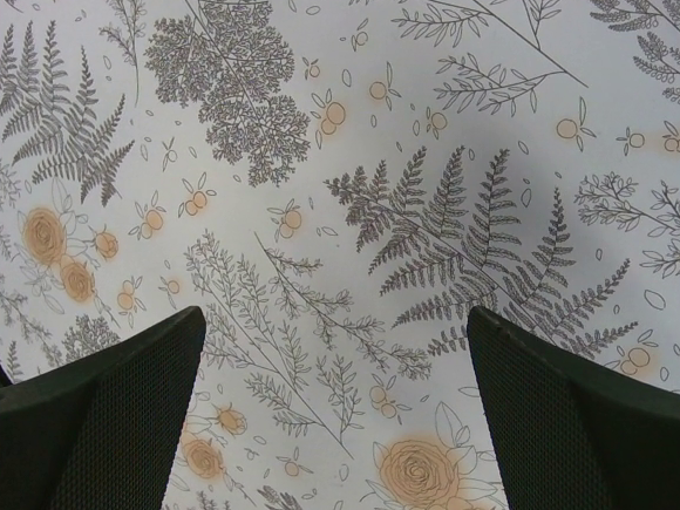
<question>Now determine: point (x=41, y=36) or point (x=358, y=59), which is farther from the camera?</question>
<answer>Point (x=41, y=36).</answer>
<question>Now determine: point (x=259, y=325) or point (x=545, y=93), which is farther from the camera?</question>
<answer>Point (x=259, y=325).</answer>
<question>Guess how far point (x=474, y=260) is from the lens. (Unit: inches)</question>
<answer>8.7 inches.</answer>
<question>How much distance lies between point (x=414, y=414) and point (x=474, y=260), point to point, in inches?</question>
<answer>3.5 inches.</answer>
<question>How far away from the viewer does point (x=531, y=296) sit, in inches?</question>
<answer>8.5 inches.</answer>
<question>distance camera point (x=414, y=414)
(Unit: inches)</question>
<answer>9.6 inches.</answer>
